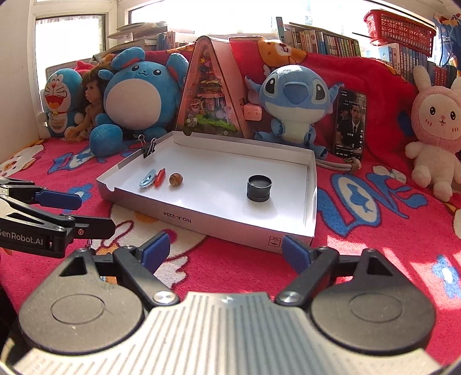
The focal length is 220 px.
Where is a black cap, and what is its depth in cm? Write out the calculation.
Position in the image: (258, 185)
Opposite edges: (247, 186), (269, 190)
Span in pixels = √((269 − 247)² + (190 − 186)²) = 22 px
Physical span ≈ 3.1 cm
Depth = focal length × physical span / span in pixels = 220 × 3.1 / 22 = 31.0 cm
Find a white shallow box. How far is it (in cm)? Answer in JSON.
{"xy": [210, 203], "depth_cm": 29.4}
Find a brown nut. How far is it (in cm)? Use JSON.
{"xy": [175, 178], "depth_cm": 31.6}
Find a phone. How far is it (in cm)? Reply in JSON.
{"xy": [351, 115], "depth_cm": 41.9}
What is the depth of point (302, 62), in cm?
43.7
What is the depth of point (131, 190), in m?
0.313
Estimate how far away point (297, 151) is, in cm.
38.3
